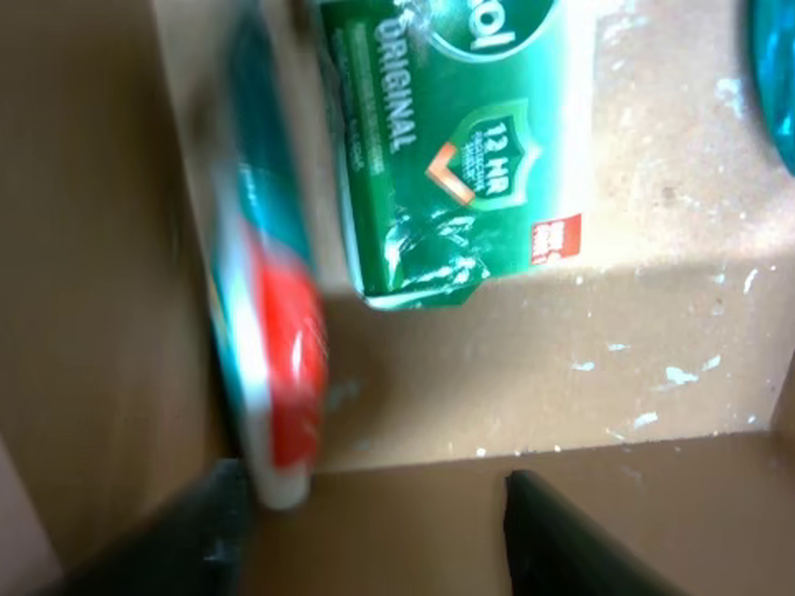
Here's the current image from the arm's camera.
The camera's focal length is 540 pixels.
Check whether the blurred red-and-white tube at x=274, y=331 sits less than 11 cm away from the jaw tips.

yes

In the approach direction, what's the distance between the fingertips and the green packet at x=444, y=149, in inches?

1.6 in forward.

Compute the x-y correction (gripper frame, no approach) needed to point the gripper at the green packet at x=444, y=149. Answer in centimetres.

Move 1.6 cm right and 5.2 cm up.

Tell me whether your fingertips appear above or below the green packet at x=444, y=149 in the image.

The fingertips appear below the green packet at x=444, y=149 in the image.

